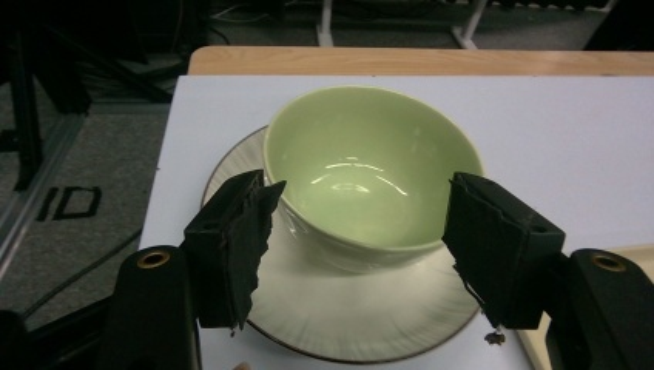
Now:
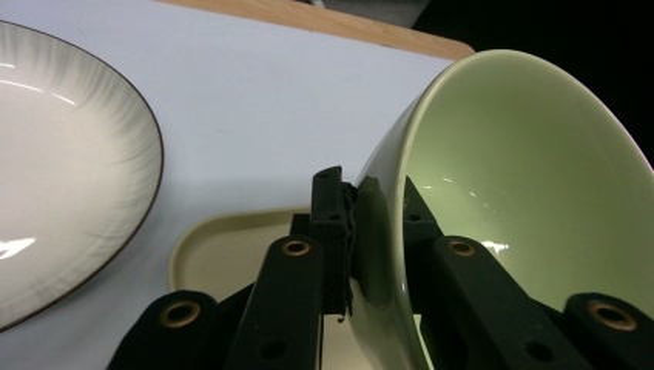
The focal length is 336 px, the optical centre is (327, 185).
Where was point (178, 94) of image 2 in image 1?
hidden
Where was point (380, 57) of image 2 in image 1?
[613, 89]
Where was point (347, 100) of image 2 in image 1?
[597, 139]
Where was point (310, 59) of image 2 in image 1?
[545, 102]
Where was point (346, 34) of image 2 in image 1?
[560, 71]
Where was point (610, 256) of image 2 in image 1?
out of view
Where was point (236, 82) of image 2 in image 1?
[490, 134]
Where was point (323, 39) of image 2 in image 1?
[548, 81]
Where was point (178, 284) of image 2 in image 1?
hidden
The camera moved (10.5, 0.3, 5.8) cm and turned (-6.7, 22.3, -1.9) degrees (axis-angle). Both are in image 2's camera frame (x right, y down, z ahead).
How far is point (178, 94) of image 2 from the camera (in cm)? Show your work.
In image 1: hidden, so can't triangulate
Estimated depth ~ 25.4 cm
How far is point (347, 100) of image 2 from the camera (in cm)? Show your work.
In image 1: (597, 139)
Lens distortion: small
Corrected for the turn = (597, 139) rotated by (6.7, -22.3, 1.9) degrees = (431, 116)
Shift in x = 431 - 347 = 84 px
Pixels from centre = 431 - 327 = 104 px
Depth = (focal length * move right - pixels from centre * move ahead) / shift = (336 * 10.5 - 104 * 5.8) / 84 = (3528 - 603.2) / 84 = 2924.8 / 84 = 34.8 cm
